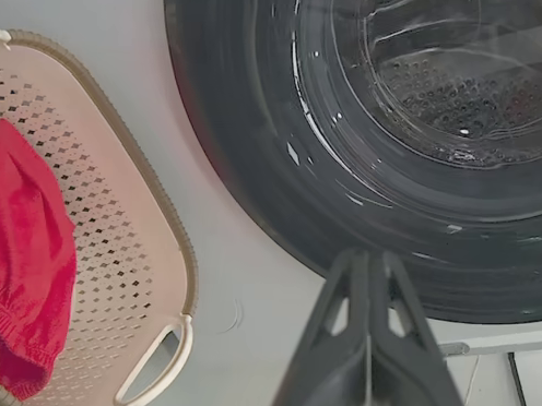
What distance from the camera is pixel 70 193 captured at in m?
0.539

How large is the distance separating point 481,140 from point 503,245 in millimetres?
98

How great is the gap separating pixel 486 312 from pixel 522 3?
25.7 centimetres

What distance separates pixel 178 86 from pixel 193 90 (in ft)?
0.048

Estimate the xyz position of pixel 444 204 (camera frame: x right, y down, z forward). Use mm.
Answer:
(156, 2, 462)

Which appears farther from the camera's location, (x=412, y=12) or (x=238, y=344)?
(x=238, y=344)

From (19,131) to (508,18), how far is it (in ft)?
1.398

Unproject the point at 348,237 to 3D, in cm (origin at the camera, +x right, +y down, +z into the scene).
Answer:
(6.8, 3.1, 46.0)

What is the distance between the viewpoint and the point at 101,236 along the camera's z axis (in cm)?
55.4

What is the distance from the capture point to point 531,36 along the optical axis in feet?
1.322

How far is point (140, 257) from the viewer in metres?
0.554

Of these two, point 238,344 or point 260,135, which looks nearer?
point 260,135

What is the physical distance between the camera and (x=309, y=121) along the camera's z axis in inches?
17.82

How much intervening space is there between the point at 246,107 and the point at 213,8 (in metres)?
0.077

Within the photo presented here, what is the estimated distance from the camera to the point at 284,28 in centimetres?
42.3

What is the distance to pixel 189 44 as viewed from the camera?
1.400ft

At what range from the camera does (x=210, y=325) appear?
2.090ft

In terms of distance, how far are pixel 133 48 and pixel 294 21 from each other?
14.5cm

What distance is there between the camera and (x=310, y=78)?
45.0cm

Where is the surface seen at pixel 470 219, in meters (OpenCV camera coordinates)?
(0.172, 0.016, 0.438)
